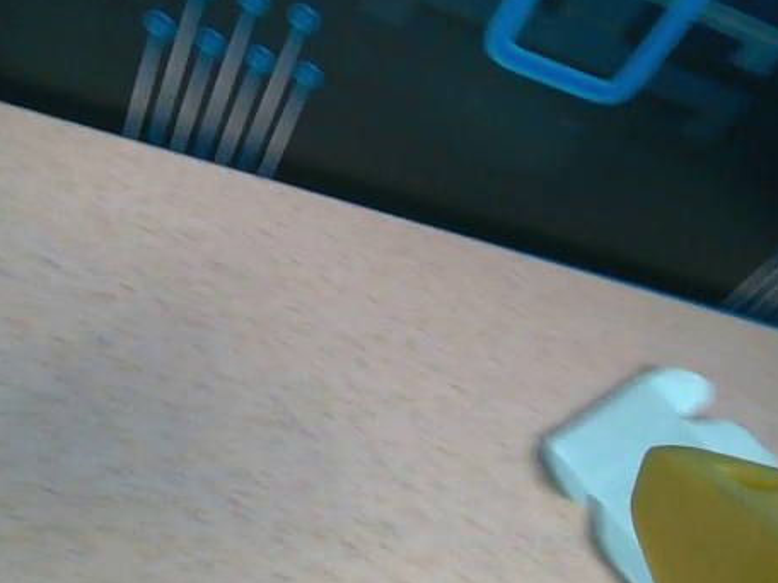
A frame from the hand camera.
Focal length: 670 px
| the paper box at (x=621, y=449) left-right offset | right by 8.4 inches |
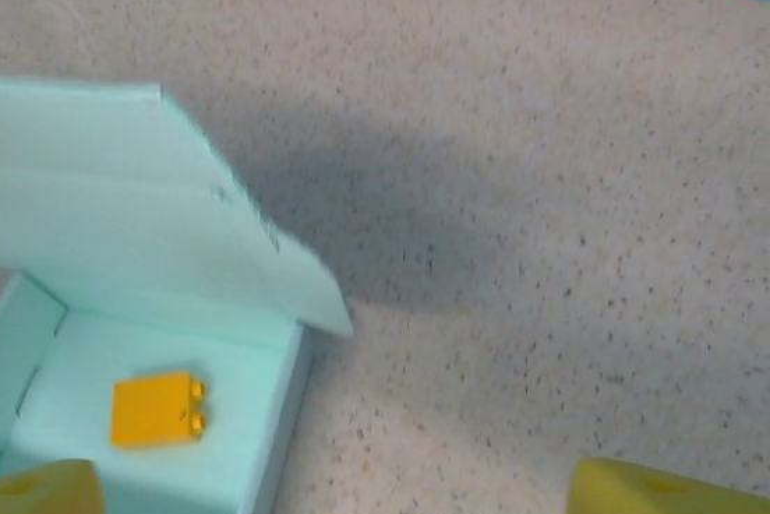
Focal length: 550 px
| the small orange plastic brick at (x=158, y=408) left-right offset | left by 3.2 inches |
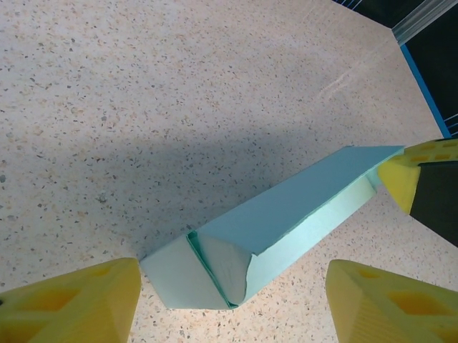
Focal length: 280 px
| the box at (x=286, y=222) left-right offset | right by 0.9 inches |
